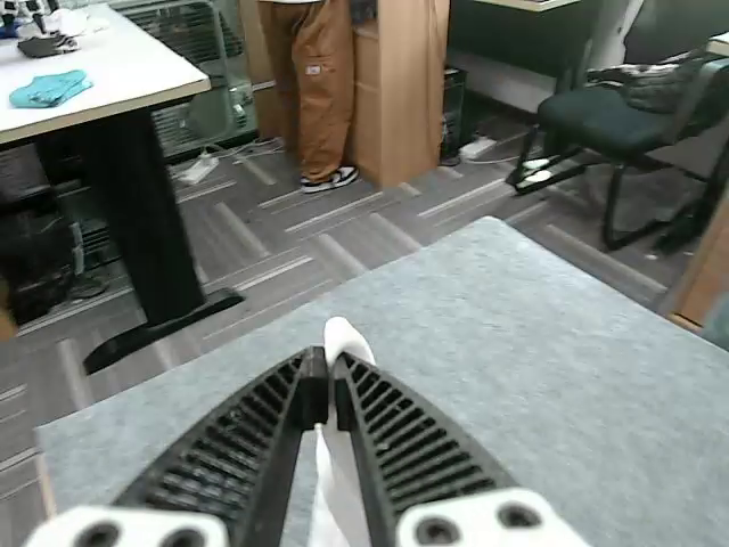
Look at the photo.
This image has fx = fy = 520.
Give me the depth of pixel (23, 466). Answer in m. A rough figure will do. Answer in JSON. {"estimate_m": 1.3}
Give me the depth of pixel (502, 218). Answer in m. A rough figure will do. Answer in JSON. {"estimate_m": 2.0}
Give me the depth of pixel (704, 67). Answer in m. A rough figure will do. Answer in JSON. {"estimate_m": 1.4}
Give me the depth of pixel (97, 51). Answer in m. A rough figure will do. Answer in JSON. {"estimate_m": 1.4}
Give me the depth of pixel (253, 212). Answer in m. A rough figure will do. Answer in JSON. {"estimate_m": 2.1}
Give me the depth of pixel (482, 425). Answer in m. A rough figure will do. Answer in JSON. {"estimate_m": 0.5}
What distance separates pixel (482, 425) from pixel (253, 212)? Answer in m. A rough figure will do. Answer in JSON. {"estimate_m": 1.8}
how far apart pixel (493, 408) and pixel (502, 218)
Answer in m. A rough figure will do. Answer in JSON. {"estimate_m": 1.6}
